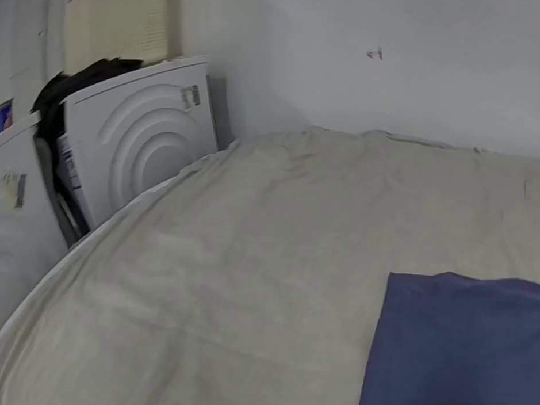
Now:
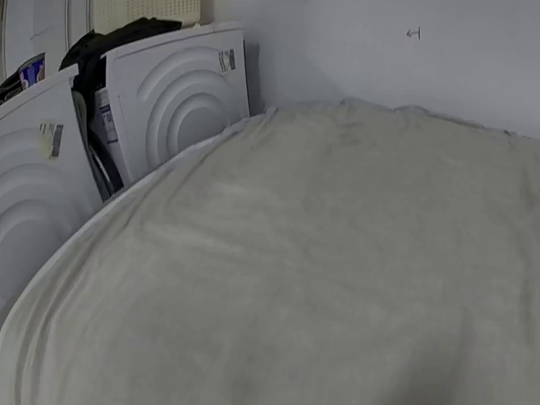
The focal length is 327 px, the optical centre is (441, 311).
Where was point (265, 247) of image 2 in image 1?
[180, 307]
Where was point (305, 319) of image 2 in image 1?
[200, 397]
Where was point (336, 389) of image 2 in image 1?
out of view
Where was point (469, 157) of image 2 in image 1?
[424, 182]
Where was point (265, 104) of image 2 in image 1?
[232, 138]
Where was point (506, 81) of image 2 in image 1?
[474, 95]
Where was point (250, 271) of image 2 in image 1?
[161, 338]
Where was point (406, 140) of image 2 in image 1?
[359, 168]
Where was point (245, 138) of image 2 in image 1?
[198, 178]
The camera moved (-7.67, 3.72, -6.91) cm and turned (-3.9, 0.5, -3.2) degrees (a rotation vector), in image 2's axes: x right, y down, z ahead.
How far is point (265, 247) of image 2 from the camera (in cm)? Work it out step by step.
In image 1: (180, 307)
Lens distortion: too large to triangulate
Depth by eye ≈ 34.7 cm
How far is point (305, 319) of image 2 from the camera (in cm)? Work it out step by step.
In image 1: (200, 397)
Lens distortion: too large to triangulate
Depth by eye ≈ 28.6 cm
